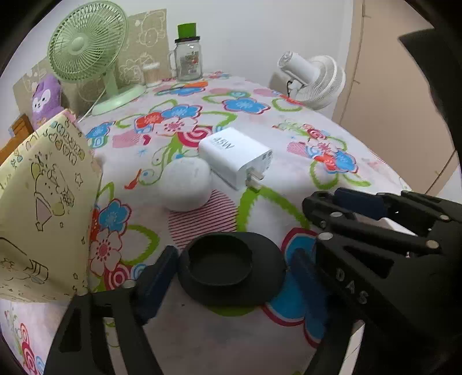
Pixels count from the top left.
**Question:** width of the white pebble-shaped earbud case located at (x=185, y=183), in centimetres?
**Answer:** 4.4

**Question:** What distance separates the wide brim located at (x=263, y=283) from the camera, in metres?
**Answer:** 0.101

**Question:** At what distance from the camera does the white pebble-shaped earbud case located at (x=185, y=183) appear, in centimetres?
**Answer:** 13.6

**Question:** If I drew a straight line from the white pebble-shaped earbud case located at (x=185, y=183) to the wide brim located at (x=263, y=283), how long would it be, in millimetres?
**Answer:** 93

